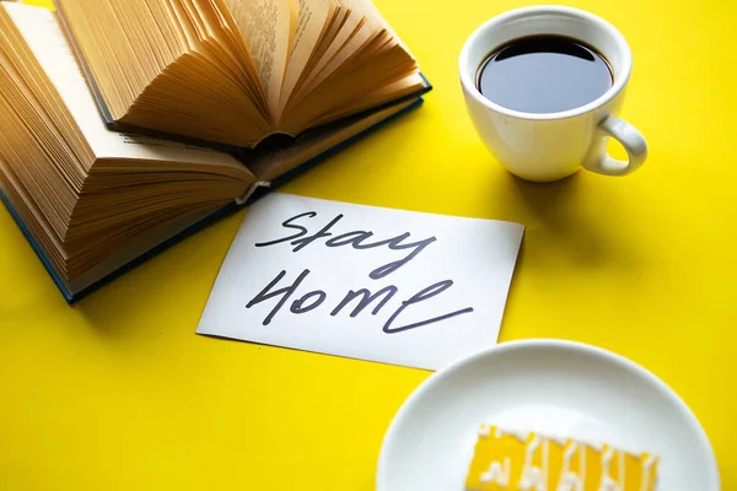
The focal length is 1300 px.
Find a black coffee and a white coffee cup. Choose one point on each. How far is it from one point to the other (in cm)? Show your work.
Black coffee: at (544, 75), depth ~ 66.6 cm
White coffee cup: at (561, 128), depth ~ 62.8 cm
Difference in the image plane ~ 3.1 cm
Depth difference = 66.6 - 62.8 = 3.8 cm
Total distance = sqrt(difference in the image plane**2 + depth difference**2) = sqrt(3.1**2 + 3.8**2) = 4.9 cm
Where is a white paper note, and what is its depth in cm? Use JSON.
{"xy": [364, 281], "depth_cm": 66.6}
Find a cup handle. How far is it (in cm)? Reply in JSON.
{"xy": [627, 143], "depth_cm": 62.6}
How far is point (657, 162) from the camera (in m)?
0.684
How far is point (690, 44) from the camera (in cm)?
72.4
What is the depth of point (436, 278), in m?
0.660
